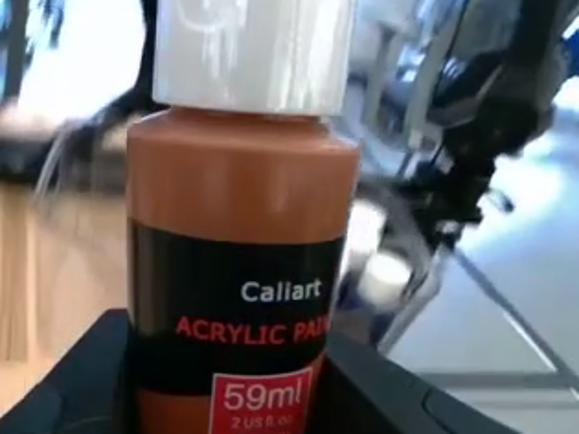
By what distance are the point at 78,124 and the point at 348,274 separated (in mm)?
229

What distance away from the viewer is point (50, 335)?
0.379m

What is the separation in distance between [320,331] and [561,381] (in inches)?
85.24

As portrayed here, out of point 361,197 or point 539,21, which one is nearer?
point 361,197

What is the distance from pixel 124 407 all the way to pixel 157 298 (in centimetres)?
1.6

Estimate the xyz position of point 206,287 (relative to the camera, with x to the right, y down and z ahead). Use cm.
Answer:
(-1.1, 0.9, 7.5)

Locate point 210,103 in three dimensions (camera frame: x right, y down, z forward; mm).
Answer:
(-10, -14, 73)

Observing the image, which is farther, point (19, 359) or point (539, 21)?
point (539, 21)

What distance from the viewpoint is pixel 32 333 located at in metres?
0.376

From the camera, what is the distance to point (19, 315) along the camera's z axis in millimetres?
385

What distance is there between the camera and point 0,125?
58.5cm

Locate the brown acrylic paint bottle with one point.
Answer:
(254, 252)

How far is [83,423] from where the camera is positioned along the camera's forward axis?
0.061 m

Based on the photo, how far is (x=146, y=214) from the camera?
76 millimetres

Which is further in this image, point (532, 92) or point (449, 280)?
point (449, 280)

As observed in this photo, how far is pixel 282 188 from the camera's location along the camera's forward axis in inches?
2.90

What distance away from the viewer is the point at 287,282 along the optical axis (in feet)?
0.254
